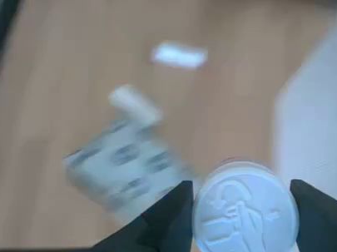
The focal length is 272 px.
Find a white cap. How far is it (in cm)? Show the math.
Location: (243, 217)
Edge pixels: (193, 217), (298, 217)
Size in pixels = 298 - 193 = 105 px
Physical size ≈ 3.4 cm
Depth = focal length × physical size / size in pixels = 272 × 3.4 / 105 = 8.8 cm
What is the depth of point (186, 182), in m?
0.101
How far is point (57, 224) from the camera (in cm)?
36.8
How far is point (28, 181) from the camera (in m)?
0.374
